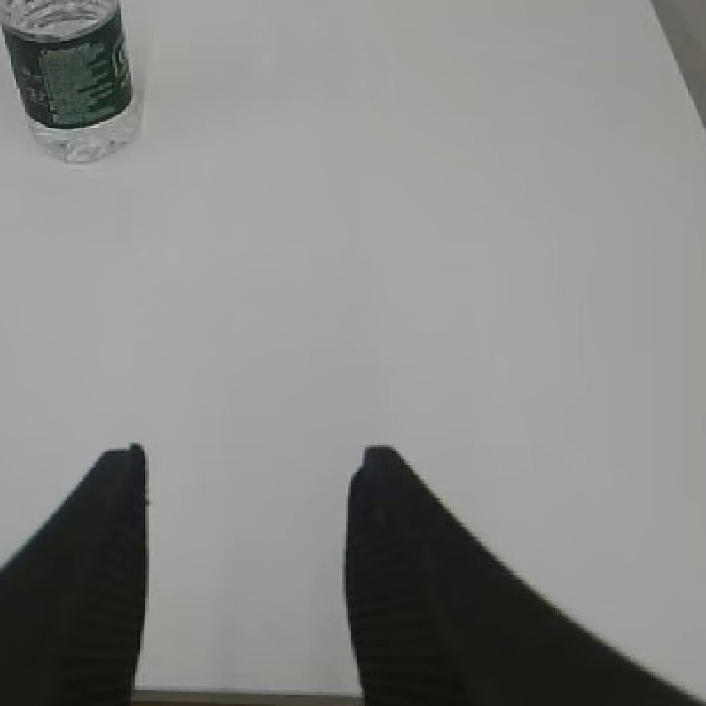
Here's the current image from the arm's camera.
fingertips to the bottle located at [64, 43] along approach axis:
33 centimeters
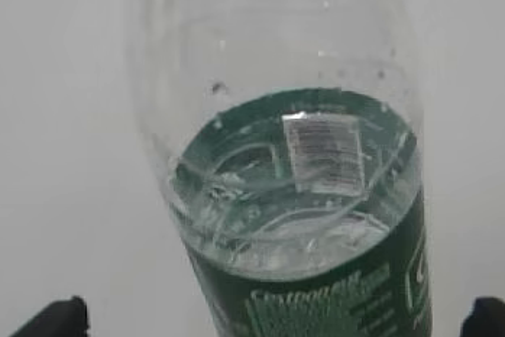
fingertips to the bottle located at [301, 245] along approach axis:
3 centimeters
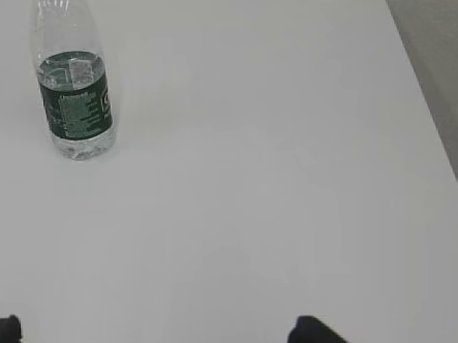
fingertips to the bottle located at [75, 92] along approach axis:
33 centimeters
